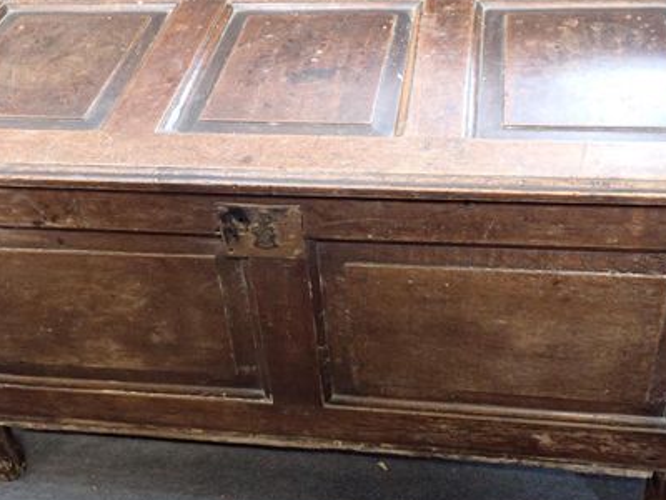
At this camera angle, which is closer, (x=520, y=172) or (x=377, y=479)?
(x=520, y=172)

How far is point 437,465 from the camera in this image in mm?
1654

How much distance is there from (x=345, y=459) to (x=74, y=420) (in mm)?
506

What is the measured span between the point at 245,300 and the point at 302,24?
1.66ft

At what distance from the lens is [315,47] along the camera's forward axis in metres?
1.45

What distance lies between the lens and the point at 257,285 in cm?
129

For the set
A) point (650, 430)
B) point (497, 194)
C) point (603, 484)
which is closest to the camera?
point (497, 194)

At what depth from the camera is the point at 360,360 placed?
1367 millimetres

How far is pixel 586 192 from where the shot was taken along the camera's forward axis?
1091mm

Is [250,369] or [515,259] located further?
[250,369]

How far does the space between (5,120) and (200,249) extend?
36 centimetres

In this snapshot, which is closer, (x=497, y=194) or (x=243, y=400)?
(x=497, y=194)

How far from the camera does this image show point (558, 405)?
135 cm

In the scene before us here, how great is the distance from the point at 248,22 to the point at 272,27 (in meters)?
0.05

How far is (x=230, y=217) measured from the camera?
1.22m

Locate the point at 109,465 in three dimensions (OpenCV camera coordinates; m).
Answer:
(-0.43, 0.42, 1.70)

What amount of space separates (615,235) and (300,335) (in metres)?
0.48

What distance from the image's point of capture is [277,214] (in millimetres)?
1200

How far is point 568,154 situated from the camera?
3.77 ft

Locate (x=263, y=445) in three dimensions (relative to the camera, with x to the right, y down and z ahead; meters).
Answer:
(-0.13, 0.36, 1.64)

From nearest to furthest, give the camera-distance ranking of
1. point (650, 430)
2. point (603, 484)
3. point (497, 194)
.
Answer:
point (497, 194)
point (650, 430)
point (603, 484)

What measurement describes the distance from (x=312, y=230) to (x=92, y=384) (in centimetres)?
53

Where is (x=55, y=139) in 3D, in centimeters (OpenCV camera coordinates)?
(-40, -16, 127)
